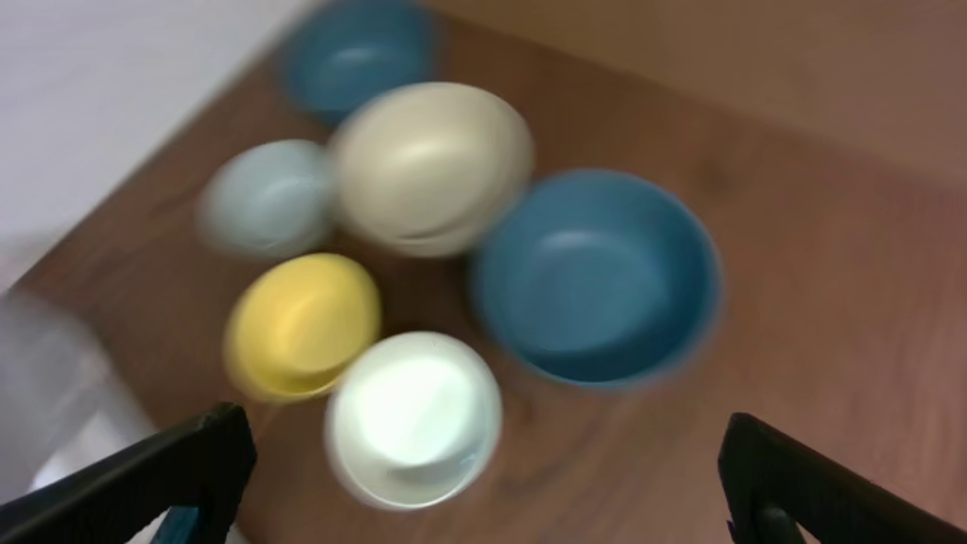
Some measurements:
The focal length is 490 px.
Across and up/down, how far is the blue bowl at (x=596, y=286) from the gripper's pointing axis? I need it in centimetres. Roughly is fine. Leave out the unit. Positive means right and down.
[10, 11]

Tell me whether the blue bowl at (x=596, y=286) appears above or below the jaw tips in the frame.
above

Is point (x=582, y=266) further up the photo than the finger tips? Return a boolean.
true

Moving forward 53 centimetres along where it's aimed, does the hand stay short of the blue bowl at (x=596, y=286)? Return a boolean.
false

